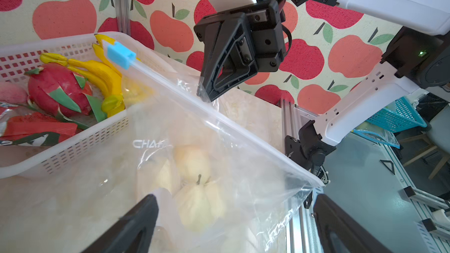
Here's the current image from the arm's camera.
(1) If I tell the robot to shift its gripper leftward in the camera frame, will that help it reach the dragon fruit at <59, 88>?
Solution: Yes.
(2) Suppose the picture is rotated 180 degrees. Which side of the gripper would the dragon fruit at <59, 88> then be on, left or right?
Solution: Right.
